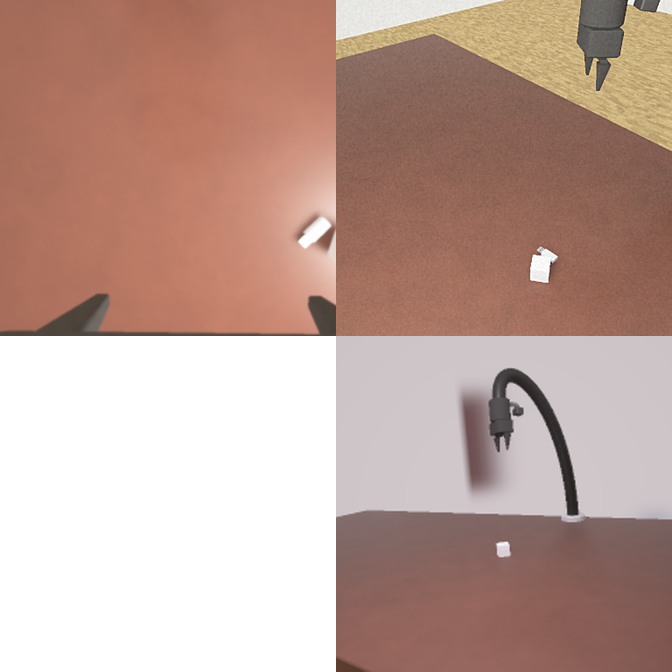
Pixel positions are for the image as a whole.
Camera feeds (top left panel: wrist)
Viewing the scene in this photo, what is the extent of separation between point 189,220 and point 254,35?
21.5 centimetres

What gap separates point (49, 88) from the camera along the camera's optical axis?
1.292 feet

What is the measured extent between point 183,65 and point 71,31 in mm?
120

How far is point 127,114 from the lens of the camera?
0.39m

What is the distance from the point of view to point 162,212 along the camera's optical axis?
0.41 m

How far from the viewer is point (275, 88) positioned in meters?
0.38

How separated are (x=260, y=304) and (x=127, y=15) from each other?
0.36 m

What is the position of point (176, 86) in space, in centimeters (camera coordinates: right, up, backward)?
(0.9, 8.8, -38.6)

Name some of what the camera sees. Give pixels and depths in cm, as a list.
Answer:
- USB stick (314, 231): 39.9 cm

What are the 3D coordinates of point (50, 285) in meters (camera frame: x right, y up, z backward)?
(-0.136, -0.137, -0.438)

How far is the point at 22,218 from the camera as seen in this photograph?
1.389 feet

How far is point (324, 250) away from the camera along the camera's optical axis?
41.2 cm

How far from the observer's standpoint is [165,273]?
428 mm

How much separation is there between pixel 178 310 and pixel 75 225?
161 millimetres

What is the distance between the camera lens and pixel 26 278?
0.44 metres
